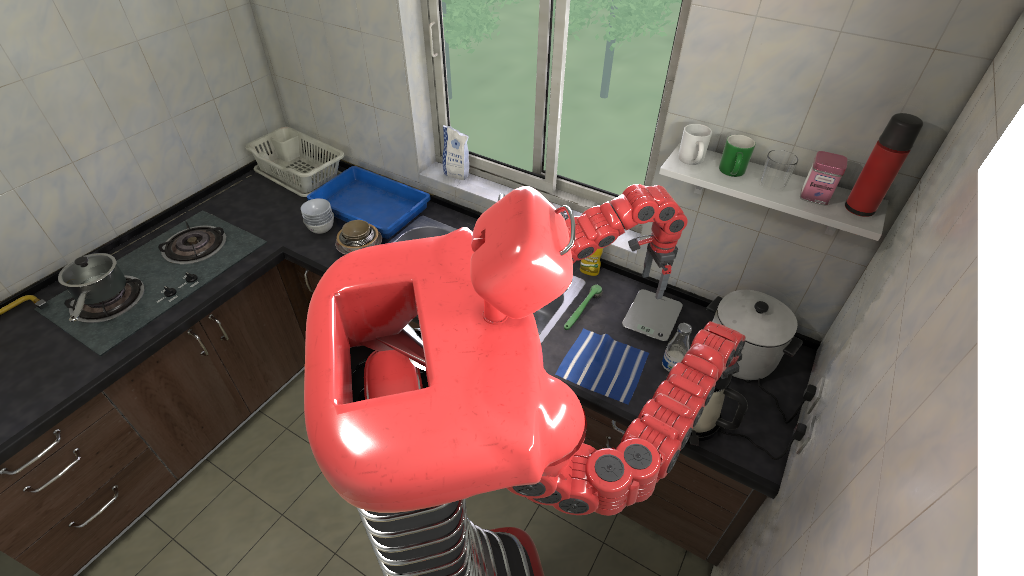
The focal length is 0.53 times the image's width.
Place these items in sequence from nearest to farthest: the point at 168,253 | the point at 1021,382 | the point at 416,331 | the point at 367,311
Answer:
the point at 1021,382, the point at 367,311, the point at 416,331, the point at 168,253

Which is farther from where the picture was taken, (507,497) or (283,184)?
(283,184)

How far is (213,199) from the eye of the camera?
2.55 meters

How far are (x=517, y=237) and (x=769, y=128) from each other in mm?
1165

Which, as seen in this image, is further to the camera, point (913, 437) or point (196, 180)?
point (196, 180)

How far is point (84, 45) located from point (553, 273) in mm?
2130

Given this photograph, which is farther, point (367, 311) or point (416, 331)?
point (416, 331)

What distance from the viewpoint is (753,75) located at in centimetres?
153.7

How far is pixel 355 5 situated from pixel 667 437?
6.413 ft

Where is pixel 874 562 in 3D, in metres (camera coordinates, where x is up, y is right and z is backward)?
(-0.372, 0.491, -0.754)

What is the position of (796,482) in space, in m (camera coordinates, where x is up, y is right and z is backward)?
(-0.491, 0.719, -1.406)

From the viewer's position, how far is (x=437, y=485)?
774 millimetres

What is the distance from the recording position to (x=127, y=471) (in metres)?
2.10

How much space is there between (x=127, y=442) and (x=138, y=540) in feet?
1.65

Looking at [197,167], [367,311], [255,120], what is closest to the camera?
[367,311]

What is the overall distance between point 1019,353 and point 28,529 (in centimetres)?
258.0

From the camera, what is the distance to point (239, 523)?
2.31m

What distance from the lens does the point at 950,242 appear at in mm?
1009

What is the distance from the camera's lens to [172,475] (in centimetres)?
230.1

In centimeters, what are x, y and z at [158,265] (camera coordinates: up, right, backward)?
(9.0, -140.6, -221.4)

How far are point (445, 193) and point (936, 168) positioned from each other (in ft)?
5.78

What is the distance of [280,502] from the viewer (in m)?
2.37

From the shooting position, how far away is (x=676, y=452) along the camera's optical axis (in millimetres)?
1025
